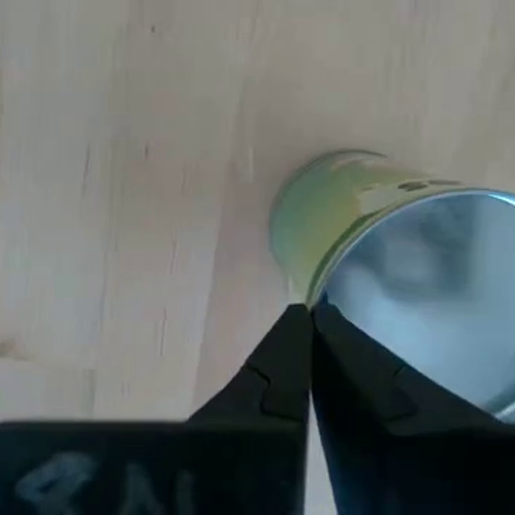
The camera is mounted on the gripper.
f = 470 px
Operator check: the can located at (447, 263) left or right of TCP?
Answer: right
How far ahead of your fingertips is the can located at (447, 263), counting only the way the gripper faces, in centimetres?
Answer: 3
